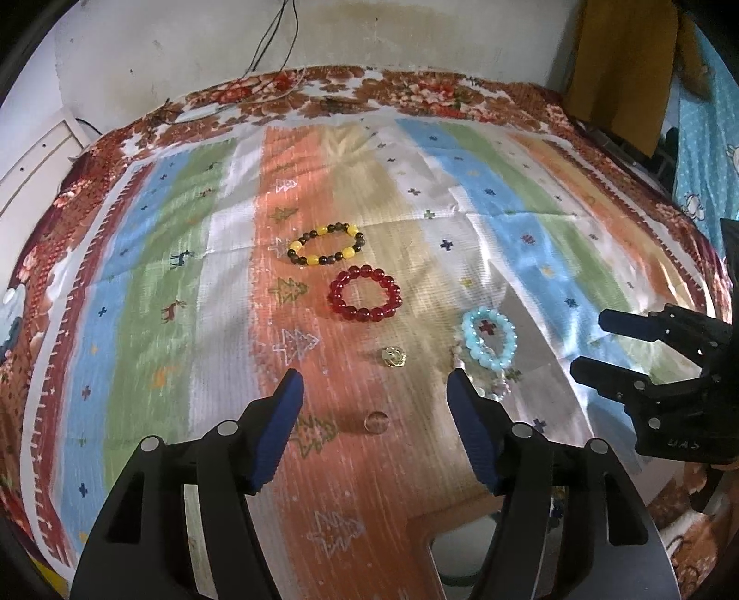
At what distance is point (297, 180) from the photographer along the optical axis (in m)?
0.411

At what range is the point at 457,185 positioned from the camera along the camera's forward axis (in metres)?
0.425

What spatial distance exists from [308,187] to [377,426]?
350 millimetres

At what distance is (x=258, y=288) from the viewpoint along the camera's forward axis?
0.286 metres

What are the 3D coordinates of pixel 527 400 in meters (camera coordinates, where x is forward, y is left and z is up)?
(0.228, -0.143, -0.089)

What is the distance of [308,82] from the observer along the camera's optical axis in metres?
0.684

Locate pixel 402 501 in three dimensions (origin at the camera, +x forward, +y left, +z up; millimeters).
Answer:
(179, -21, -150)

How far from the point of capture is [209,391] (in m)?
0.214

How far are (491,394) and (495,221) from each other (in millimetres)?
263

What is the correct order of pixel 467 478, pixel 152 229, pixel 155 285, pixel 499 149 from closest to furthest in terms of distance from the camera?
pixel 467 478 < pixel 155 285 < pixel 152 229 < pixel 499 149

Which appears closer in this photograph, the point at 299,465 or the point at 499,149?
the point at 299,465

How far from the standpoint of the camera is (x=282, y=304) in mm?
278

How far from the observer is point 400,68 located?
0.757 m

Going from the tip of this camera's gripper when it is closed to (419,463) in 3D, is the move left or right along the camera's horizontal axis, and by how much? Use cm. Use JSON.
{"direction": "right", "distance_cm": 3.6}

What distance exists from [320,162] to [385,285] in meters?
0.295

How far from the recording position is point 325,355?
249mm

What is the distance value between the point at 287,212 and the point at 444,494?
37.4cm

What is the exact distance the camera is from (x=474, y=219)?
374mm

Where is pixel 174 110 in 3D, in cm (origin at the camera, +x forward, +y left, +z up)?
(59.6, 66.9, 65.1)

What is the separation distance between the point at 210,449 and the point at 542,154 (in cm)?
87.5

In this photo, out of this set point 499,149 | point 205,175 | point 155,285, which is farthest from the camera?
point 499,149

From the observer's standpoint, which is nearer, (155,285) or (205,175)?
(155,285)

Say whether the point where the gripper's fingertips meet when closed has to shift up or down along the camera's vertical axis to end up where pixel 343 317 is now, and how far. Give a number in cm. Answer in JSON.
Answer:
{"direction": "up", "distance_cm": 2.3}

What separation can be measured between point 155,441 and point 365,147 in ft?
1.817

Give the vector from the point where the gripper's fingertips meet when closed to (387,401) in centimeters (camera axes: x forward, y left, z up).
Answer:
(9.8, -1.1, -4.6)

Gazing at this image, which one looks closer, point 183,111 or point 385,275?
point 385,275

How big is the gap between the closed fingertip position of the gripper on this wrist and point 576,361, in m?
0.120
